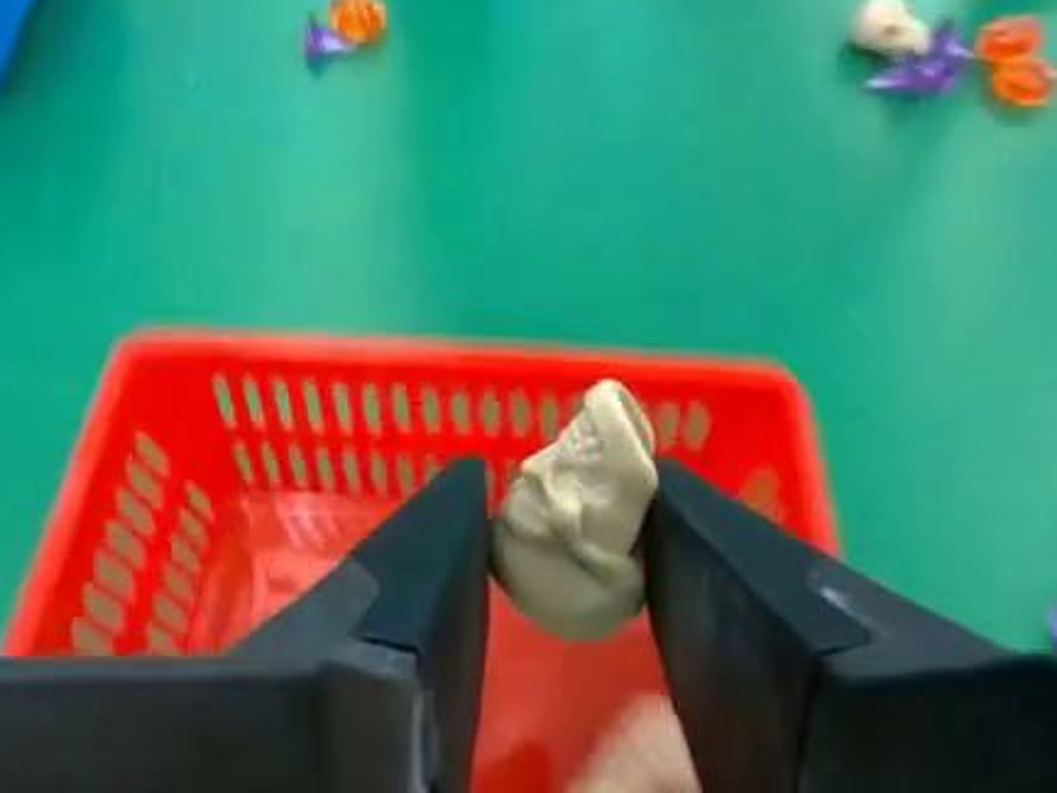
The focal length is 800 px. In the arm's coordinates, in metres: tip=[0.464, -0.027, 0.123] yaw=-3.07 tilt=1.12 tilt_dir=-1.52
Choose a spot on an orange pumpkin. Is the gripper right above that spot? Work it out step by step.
Orange pumpkin: at (1014, 35)
Where the gripper would land: (565, 498)
Error right in the picture: about 0.226 m
Error up in the picture: about 0.289 m
Picture right, in the arm's axes = (cos(yaw), sin(yaw)) = (cos(-3.07), sin(-3.07)) = (-0.997, -0.072)
Picture up, in the arm's axes = (-sin(yaw), cos(yaw)) = (0.072, -0.997)
Move = error right * picture right + error up * picture up = 0.226 * (-0.997, -0.072) + 0.289 * (0.072, -0.997) = (-0.205, -0.304) m
Target = tip + move = (0.464, -0.027) + (-0.205, -0.304) = (0.259, -0.331) m
Distance to move = sqrt((-0.205)^2 + (-0.304)^2) = 0.367 m
Lined up (within 0.02 m)? 0.367 >= 0.02, so no
